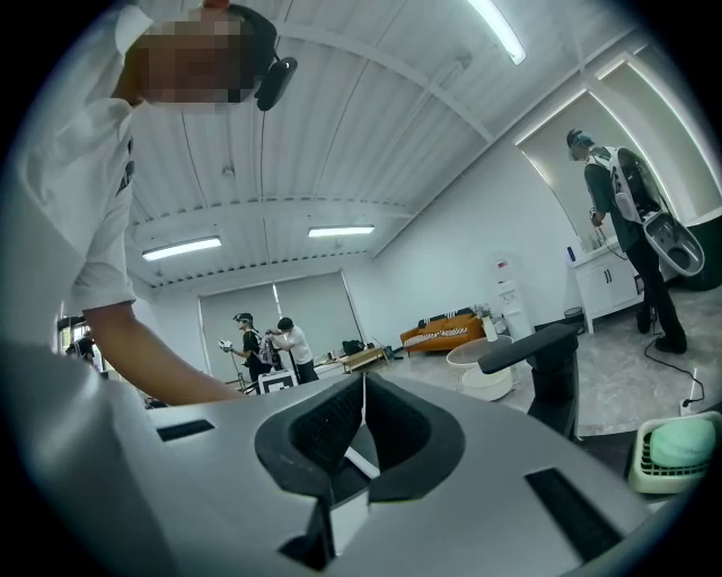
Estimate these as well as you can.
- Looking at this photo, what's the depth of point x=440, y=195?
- roughly 291.6 centimeters
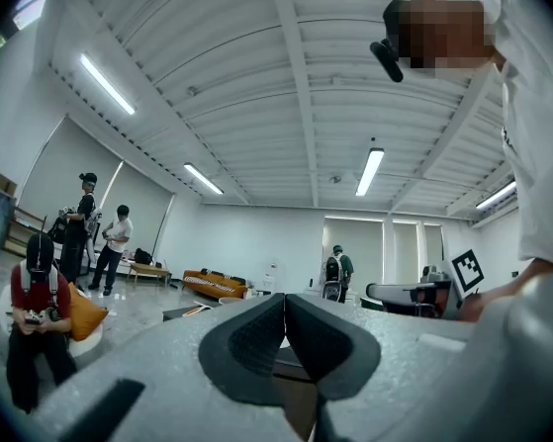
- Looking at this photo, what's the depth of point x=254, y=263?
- roughly 397.9 centimeters
